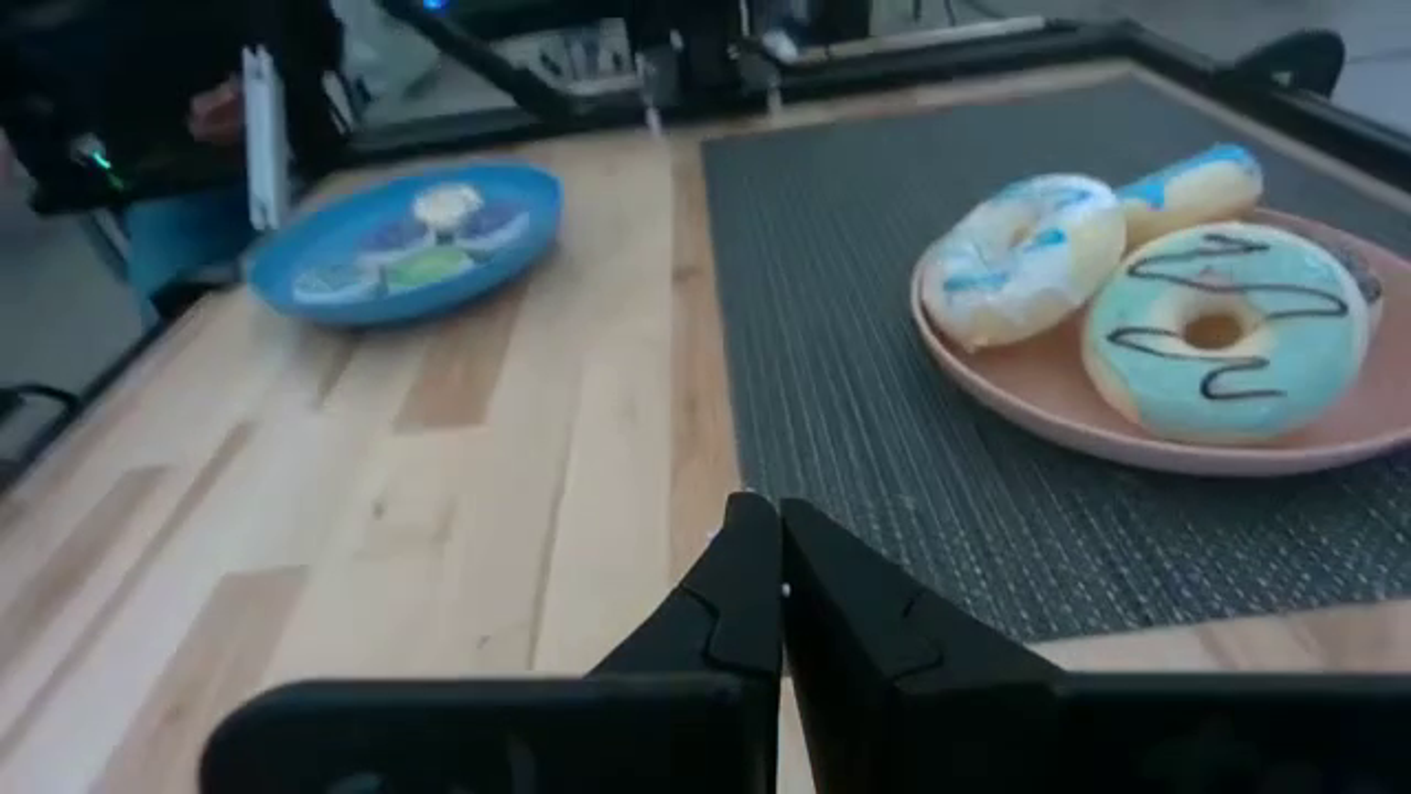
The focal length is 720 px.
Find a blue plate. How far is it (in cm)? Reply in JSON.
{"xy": [325, 239], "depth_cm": 49.3}
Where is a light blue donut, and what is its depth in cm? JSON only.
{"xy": [1242, 393], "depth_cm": 22.9}
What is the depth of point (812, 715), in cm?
8.4
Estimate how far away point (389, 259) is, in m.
0.445
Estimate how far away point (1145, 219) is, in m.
0.287
